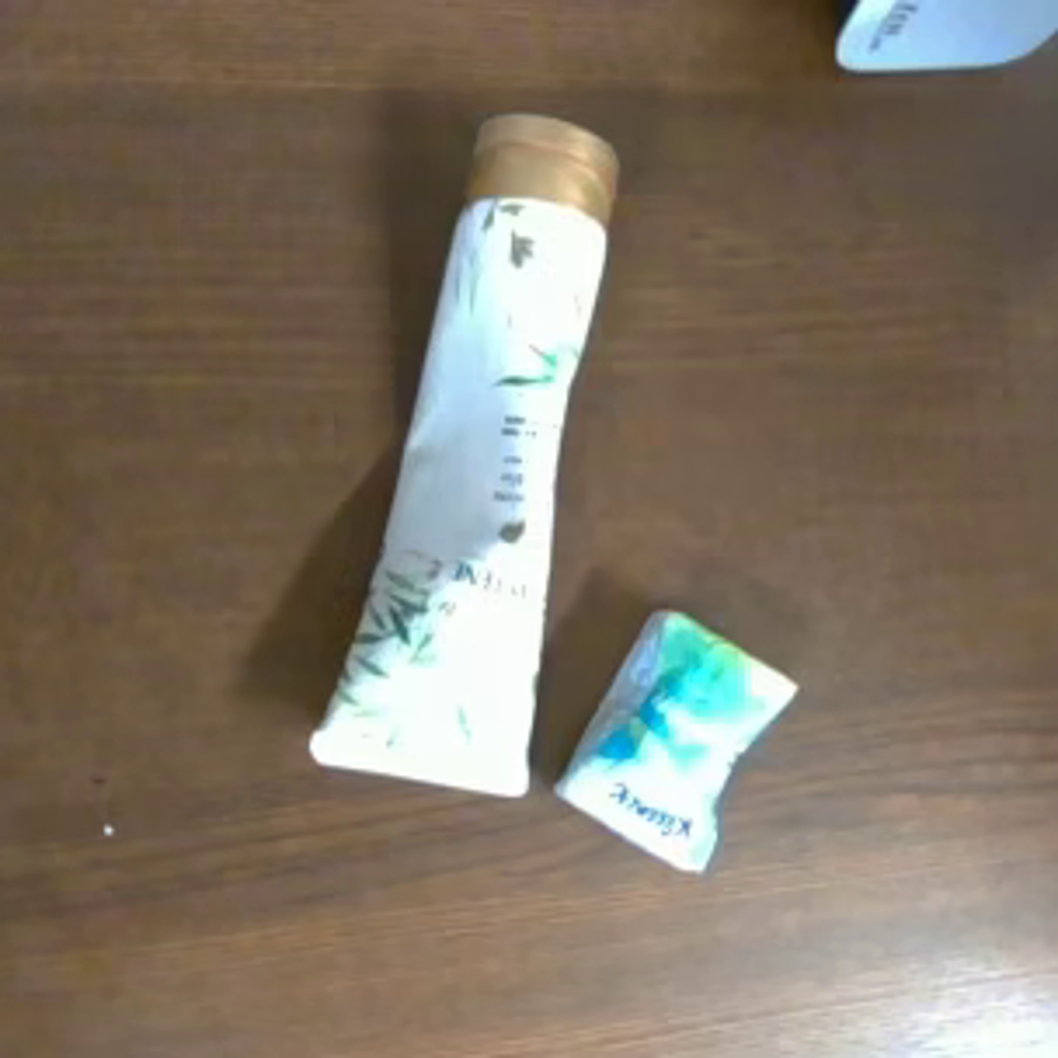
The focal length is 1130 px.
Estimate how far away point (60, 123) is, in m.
0.365
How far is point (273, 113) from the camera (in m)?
0.380
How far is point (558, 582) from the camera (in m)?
0.393
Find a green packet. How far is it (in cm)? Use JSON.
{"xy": [701, 697], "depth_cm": 36.3}
